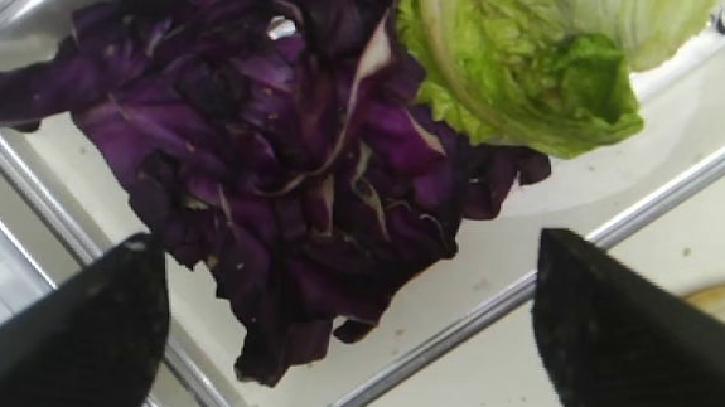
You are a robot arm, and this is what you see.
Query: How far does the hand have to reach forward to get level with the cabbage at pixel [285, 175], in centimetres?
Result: 6 cm along the approach axis.
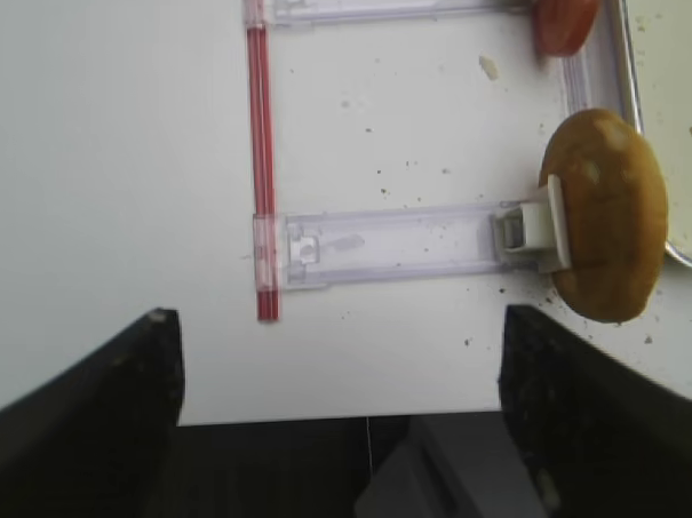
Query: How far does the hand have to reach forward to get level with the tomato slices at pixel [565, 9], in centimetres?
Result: 17 cm along the approach axis.
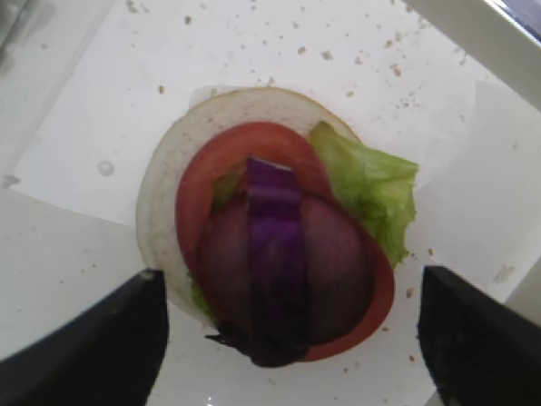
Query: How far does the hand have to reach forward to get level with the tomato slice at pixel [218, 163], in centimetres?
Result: 4 cm along the approach axis.
